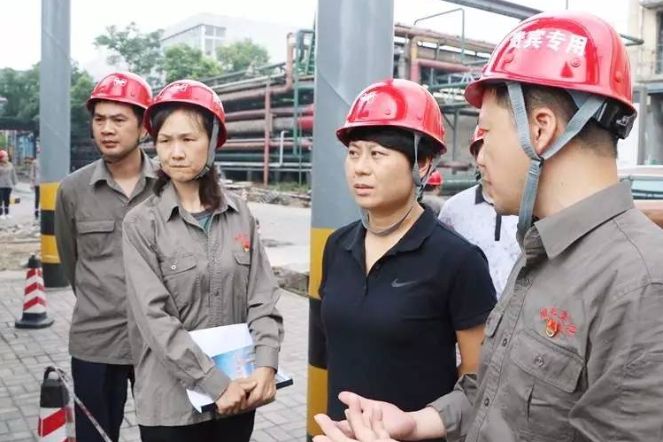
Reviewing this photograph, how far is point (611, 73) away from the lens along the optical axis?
1.25m

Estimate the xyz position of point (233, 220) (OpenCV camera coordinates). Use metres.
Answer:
(-0.40, 0.00, 2.57)

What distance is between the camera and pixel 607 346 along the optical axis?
1.08 m

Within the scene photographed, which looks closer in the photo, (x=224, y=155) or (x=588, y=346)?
(x=588, y=346)

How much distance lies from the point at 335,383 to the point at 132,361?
3.77 ft

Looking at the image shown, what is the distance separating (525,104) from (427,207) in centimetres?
107

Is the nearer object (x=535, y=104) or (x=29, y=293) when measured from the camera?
(x=535, y=104)

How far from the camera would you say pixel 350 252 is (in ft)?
7.26

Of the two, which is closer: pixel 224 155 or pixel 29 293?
pixel 29 293

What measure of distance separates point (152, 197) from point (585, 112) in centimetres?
175

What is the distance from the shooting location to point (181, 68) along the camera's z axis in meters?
39.0

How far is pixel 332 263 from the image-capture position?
230cm

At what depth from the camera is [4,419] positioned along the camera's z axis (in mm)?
4435

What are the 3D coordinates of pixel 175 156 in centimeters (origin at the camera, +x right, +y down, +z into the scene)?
(-60, -25, 246)

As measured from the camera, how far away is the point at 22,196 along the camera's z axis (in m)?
26.8

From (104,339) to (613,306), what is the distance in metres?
2.35

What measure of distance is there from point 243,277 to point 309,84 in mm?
19126

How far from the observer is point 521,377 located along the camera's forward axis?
1227mm

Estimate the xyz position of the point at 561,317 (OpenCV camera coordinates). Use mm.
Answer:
(430, 180, 1177)

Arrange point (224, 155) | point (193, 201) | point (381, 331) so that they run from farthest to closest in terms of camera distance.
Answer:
point (224, 155), point (193, 201), point (381, 331)

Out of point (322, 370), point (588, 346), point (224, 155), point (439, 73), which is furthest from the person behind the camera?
point (224, 155)

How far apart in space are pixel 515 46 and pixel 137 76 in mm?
2375

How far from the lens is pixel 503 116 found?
1.32 meters
